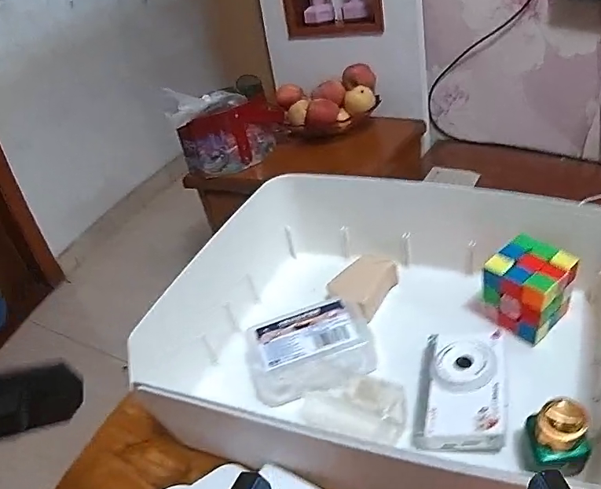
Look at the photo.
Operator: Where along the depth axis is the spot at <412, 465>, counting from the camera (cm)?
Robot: 20.1 cm
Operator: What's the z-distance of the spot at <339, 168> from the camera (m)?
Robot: 1.044 m
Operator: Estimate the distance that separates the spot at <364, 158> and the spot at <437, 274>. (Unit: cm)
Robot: 68.7 cm
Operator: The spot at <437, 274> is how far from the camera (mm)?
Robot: 420 mm
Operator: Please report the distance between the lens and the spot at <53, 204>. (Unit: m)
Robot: 1.911 m
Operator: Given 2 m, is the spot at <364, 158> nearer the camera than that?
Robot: yes
